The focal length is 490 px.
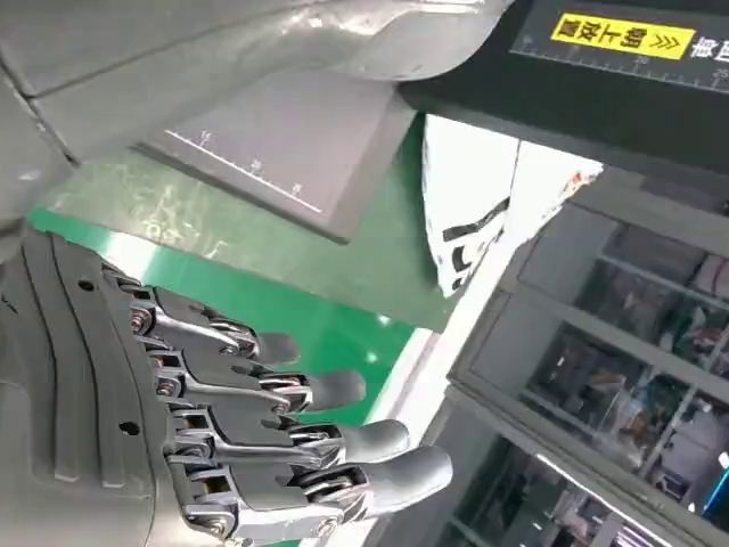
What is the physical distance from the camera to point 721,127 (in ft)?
1.011

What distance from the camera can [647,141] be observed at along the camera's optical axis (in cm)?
33.0

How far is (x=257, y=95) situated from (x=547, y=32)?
0.746 ft

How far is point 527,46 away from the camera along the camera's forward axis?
1.281ft

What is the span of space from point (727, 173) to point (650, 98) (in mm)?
71

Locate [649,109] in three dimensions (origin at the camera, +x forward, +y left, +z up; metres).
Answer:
(0.333, -0.189, 0.109)

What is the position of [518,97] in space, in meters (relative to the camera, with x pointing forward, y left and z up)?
(0.387, -0.120, 0.137)

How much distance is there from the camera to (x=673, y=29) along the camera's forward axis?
1.098 feet

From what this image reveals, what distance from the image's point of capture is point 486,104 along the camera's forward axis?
402 millimetres

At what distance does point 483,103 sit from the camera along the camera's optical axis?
404 mm

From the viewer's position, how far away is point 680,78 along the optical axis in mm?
326

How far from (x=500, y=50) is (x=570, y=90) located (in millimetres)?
72

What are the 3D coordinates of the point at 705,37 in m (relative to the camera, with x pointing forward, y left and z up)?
(0.324, -0.220, 0.153)

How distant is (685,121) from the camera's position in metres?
0.320

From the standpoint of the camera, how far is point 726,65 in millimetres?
314
